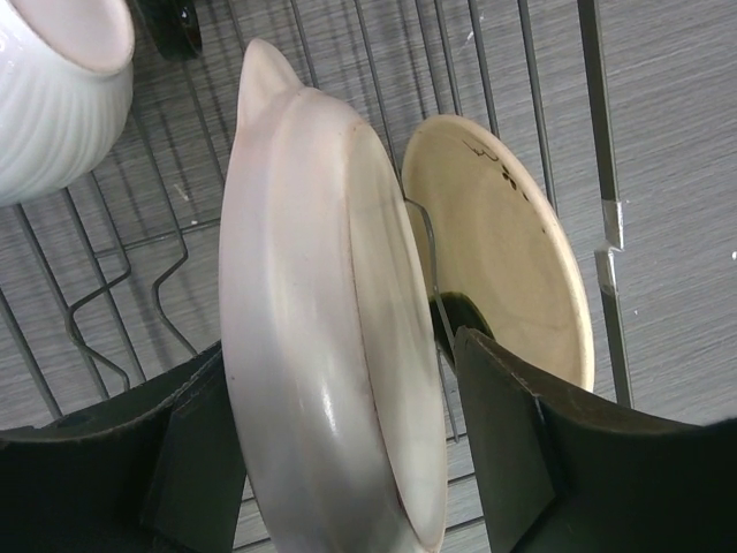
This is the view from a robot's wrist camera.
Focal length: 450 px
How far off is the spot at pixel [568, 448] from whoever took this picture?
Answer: 68 millimetres
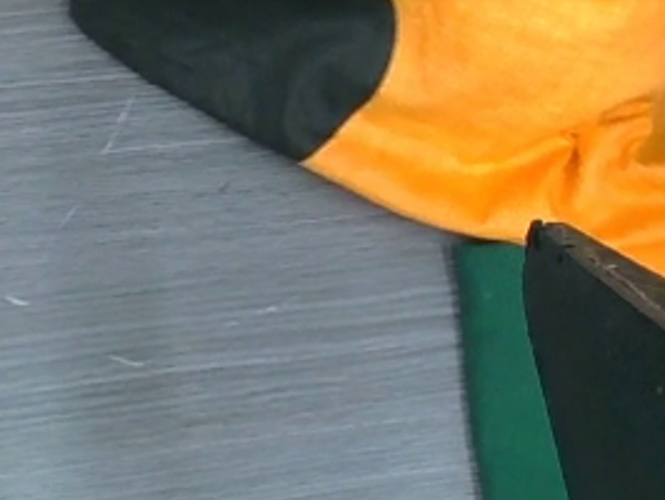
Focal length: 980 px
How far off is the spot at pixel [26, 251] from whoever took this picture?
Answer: 377 millimetres
